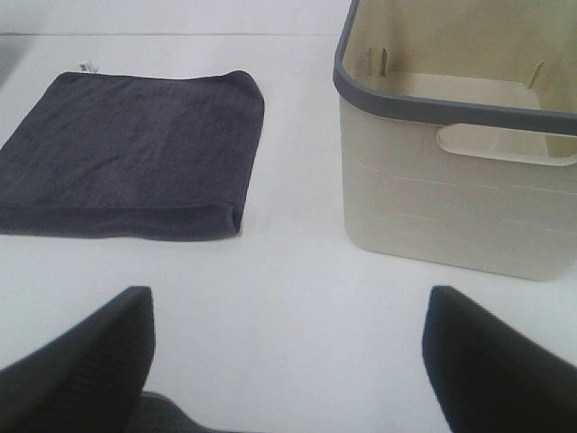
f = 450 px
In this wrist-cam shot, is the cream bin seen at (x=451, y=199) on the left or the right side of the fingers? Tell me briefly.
In this image, the cream bin seen at (x=451, y=199) sits on the gripper's right.

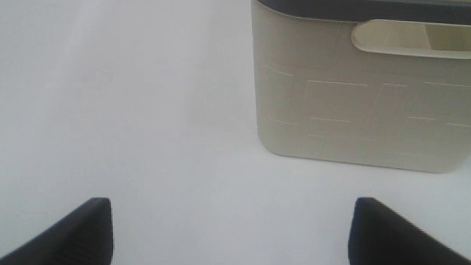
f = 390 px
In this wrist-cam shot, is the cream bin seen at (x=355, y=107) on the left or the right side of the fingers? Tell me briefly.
In this image, the cream bin seen at (x=355, y=107) sits on the gripper's right.

